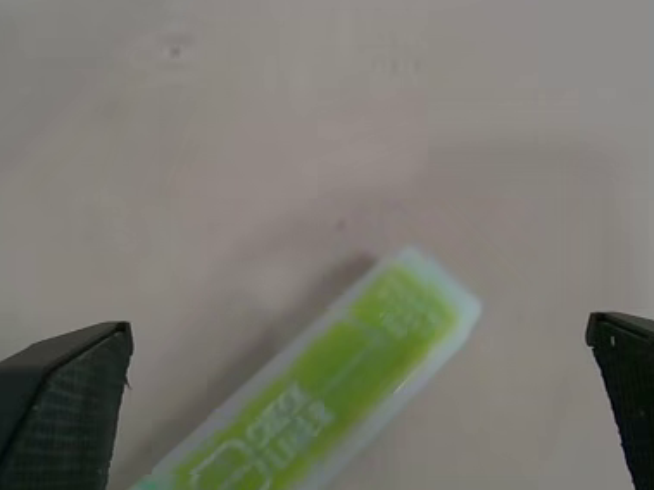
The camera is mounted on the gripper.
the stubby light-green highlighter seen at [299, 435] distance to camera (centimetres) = 13.9
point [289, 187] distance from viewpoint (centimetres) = 17.5
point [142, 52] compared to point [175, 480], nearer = point [175, 480]
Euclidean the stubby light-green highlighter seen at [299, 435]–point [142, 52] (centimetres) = 11.8
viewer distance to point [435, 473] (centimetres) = 13.8
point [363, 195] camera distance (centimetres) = 17.5
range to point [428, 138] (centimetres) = 18.6
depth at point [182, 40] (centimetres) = 19.7
